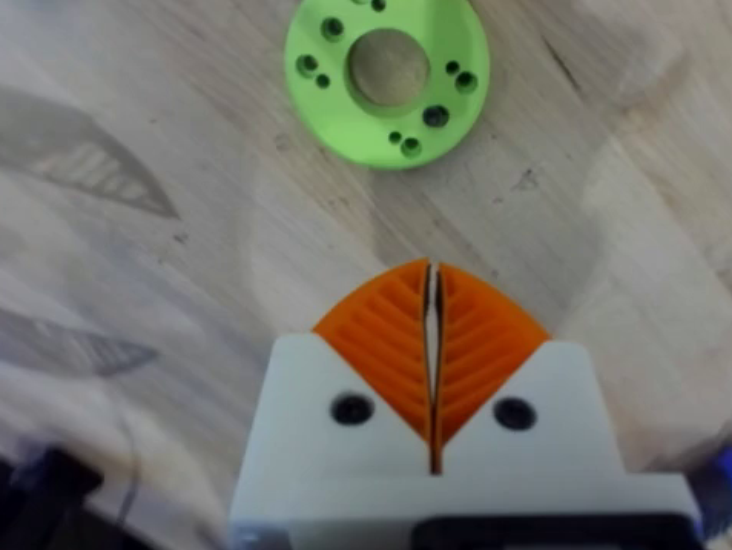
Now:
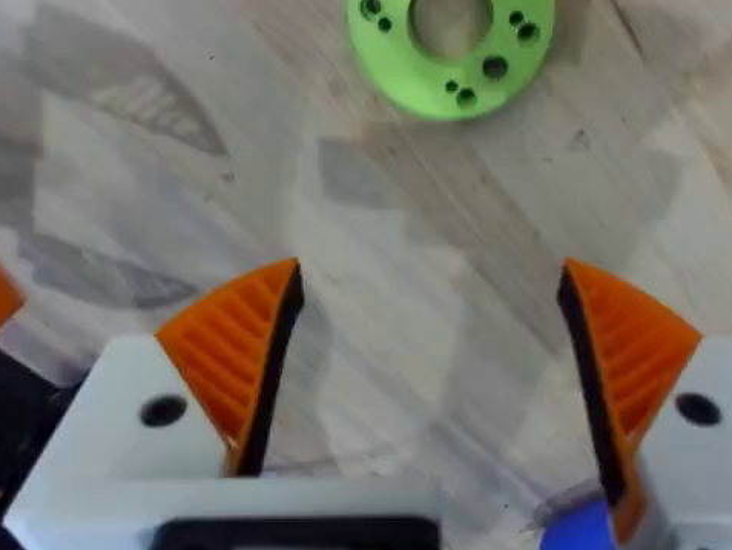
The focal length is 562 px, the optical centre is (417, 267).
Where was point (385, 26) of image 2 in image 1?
[324, 83]
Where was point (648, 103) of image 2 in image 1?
[590, 140]
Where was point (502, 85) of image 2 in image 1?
[445, 132]
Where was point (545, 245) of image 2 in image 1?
[503, 282]
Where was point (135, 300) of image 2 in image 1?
[95, 368]
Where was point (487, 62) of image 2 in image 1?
[427, 111]
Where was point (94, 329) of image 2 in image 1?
[54, 402]
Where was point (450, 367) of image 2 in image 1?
hidden
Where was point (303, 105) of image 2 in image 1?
[250, 162]
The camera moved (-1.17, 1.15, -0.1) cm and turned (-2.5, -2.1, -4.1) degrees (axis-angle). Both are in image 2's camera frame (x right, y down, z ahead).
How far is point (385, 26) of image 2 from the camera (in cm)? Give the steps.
Match in image 1: (324, 83)
Lens distortion: small
With the camera's turn undone = (324, 83) rotated by (2.5, 2.1, 4.1) degrees = (358, 51)
Parallax in x = 358 − 385 = -27 px
Pixels from centre = 358 − 417 = -59 px
Depth = (focal length × move right − pixels from centre × move ahead) ÷ parallax = (562 × (-1.17) − (-59) × (-0.1)) ÷ (-27) = (-657.54 − 5.9) ÷ (-27) = -663.44 ÷ (-27) = 24.6 cm
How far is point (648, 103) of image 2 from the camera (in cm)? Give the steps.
Match in image 1: (590, 140)
Lens distortion: small
With the camera's turn undone = (590, 140) rotated by (2.5, 2.1, 4.1) degrees = (625, 126)
Parallax in x = 625 − 648 = -23 px
Pixels from centre = 625 − 417 = 208 px
Depth = (focal length × move right − pixels from centre × move ahead) ÷ parallax = (562 × (-1.17) − 208 × (-0.1)) ÷ (-23) = (-657.54 − (-20.8)) ÷ (-23) = -636.74 ÷ (-23) = 27.7 cm
